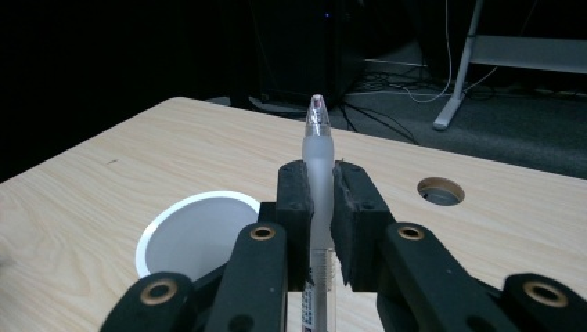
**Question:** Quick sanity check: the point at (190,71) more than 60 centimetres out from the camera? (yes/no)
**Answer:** Yes

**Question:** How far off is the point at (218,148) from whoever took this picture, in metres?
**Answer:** The point at (218,148) is at a depth of 0.460 metres.

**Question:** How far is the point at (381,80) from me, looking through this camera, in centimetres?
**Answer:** In camera coordinates, the point at (381,80) has a depth of 214.8 centimetres.

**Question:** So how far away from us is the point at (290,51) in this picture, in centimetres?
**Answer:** The distance from the camera to the point at (290,51) is 164.4 centimetres.

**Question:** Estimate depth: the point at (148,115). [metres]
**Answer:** In this image, the depth of the point at (148,115) is roughly 0.577 metres.

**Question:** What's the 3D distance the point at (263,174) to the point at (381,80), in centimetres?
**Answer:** The actual distance between the point at (263,174) and the point at (381,80) is close to 197.4 centimetres.

